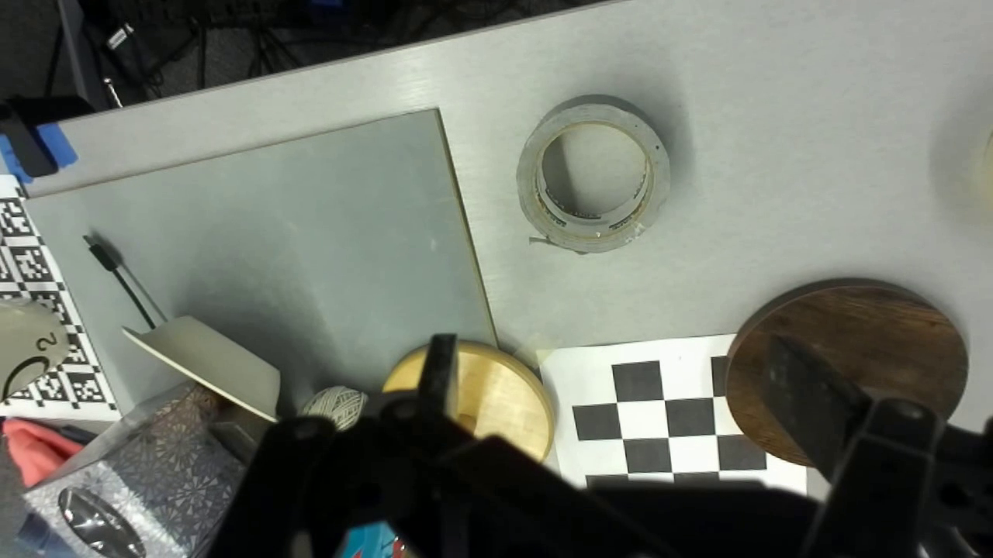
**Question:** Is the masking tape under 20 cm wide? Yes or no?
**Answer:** Yes.

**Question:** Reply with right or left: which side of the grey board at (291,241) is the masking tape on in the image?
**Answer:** Right.

